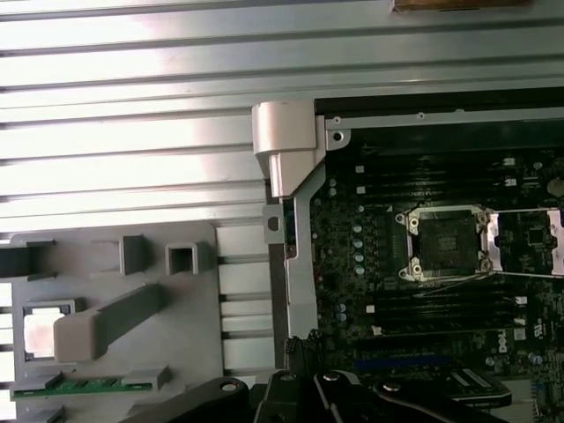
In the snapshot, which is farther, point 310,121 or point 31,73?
point 31,73

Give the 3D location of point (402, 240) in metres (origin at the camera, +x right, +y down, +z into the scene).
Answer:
(0.122, 0.024, 0.351)

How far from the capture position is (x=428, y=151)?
1.141 ft

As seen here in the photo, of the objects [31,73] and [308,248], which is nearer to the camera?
[308,248]

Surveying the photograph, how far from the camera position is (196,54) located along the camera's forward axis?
0.378 m

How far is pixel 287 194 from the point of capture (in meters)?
0.207

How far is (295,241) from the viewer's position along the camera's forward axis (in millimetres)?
219

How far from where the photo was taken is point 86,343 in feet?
0.737

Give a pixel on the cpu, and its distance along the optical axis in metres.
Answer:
(38,335), 0.348 metres

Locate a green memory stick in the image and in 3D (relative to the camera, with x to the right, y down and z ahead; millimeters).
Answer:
[80, 384], at (-202, 170, 348)

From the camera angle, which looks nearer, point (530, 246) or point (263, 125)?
point (263, 125)

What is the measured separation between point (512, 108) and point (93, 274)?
14.20 inches

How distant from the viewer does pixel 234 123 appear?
14.79 inches

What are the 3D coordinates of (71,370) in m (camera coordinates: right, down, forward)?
(-0.220, 0.162, 0.363)

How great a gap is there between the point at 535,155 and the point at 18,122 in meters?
0.551

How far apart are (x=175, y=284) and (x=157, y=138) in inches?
6.18

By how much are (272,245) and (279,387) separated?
0.843 ft

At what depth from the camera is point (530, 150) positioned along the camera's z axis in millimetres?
354

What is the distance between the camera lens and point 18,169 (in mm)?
377
